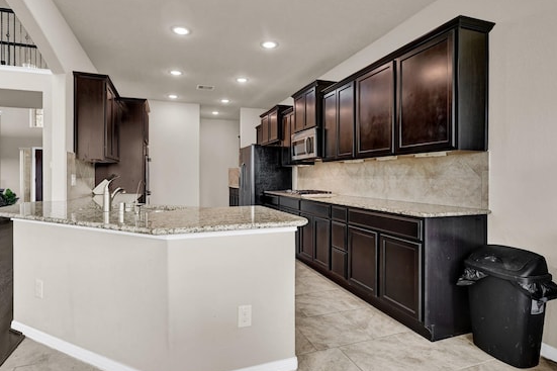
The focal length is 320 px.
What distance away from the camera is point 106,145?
3592 mm

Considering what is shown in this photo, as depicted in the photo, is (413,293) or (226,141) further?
(226,141)

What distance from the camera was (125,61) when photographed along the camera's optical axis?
13.8 feet

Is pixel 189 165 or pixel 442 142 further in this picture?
pixel 189 165

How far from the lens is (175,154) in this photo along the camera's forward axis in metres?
6.78

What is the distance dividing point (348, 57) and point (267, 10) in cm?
158

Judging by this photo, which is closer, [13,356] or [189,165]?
[13,356]

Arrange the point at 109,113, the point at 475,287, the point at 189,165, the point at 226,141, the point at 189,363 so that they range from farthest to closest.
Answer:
the point at 226,141 → the point at 189,165 → the point at 109,113 → the point at 475,287 → the point at 189,363

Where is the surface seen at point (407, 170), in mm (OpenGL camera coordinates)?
(1302, 157, -3247)

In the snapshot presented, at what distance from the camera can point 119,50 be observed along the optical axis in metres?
3.81

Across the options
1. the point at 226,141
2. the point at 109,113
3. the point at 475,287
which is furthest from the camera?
the point at 226,141

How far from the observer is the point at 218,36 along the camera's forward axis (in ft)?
11.6

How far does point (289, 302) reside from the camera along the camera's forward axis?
1911 mm

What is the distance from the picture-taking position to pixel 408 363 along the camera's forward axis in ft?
6.71

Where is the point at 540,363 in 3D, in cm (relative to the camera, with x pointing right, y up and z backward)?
(163, -110, -206)

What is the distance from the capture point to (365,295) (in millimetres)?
3004

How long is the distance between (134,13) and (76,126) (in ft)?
4.49

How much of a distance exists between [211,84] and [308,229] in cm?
303

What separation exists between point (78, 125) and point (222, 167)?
501 cm

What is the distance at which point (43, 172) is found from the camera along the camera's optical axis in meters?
3.19

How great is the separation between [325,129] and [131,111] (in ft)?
10.2

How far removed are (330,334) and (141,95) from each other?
18.4 feet

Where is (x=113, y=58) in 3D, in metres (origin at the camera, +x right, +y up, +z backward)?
(-2.17, 1.68, -4.07)
